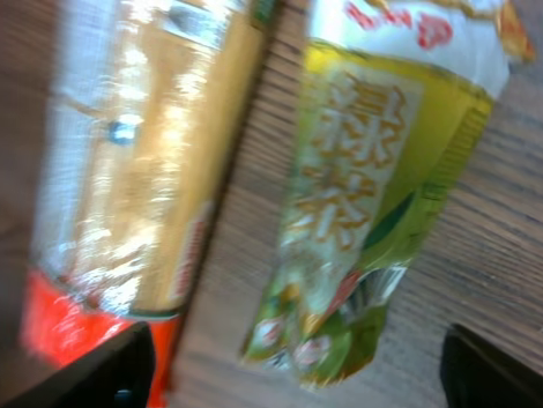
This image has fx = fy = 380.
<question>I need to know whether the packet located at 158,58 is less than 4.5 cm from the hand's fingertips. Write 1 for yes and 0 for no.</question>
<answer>0</answer>
